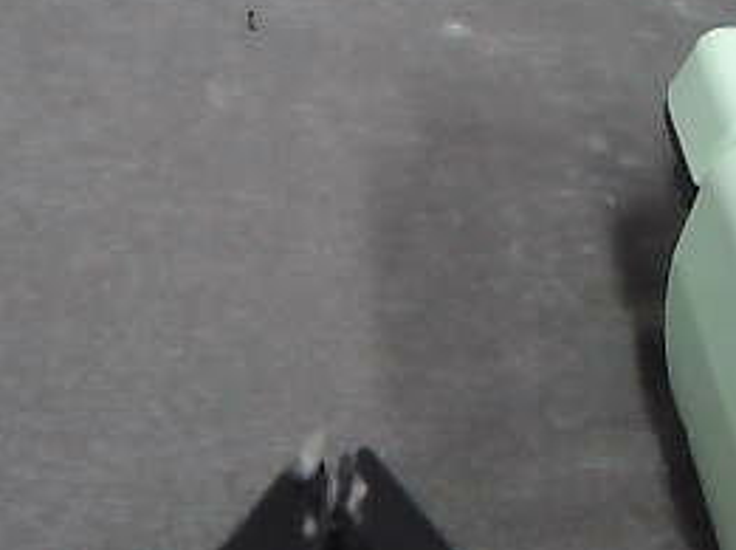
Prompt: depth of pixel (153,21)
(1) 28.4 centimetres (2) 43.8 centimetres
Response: (2) 43.8 centimetres

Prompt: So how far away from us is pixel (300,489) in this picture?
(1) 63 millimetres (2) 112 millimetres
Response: (2) 112 millimetres

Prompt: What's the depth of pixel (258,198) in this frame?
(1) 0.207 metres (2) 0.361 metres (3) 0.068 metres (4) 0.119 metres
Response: (2) 0.361 metres

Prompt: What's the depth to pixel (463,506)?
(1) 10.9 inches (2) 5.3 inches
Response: (1) 10.9 inches

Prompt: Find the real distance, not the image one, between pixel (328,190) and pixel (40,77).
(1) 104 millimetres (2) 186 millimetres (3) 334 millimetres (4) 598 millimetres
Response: (1) 104 millimetres

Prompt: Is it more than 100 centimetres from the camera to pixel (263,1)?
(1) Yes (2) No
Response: (2) No

